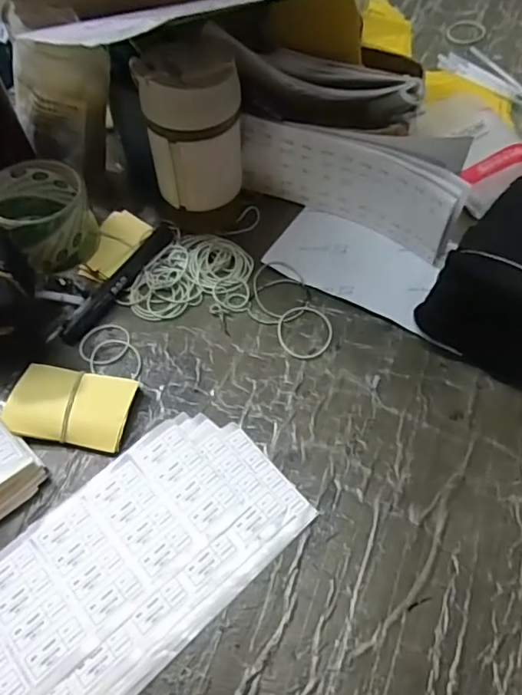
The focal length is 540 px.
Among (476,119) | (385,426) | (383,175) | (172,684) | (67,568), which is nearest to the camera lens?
(172,684)

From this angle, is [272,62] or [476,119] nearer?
[272,62]

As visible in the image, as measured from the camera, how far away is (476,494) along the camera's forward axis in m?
0.397

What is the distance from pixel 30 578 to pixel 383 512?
0.806 feet

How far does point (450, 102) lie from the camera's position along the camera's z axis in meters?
0.631

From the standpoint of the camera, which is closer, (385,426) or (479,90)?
(385,426)

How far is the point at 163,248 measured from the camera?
0.515m

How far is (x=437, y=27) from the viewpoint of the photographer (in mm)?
716

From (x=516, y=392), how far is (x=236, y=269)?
263mm

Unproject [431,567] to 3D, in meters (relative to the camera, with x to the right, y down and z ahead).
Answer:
(0.116, 0.150, 0.369)

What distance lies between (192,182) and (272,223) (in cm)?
9.7

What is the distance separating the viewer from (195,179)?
18.79 inches

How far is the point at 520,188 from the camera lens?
443 millimetres

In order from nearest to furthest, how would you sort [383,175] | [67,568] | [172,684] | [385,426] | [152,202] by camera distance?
1. [172,684]
2. [67,568]
3. [385,426]
4. [383,175]
5. [152,202]

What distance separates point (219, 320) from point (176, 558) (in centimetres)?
20.2

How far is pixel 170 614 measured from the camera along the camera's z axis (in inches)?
13.83

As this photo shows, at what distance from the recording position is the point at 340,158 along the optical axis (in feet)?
1.575

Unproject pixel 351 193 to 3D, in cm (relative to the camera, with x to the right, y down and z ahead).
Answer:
(8.6, -14.6, 51.5)

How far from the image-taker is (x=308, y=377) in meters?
0.450

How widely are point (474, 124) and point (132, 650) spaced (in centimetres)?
58.6

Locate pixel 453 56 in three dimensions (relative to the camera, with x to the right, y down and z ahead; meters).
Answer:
(0.243, -0.368, 0.686)

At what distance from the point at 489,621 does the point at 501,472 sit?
10.6cm

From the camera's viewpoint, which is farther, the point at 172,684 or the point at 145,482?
the point at 145,482
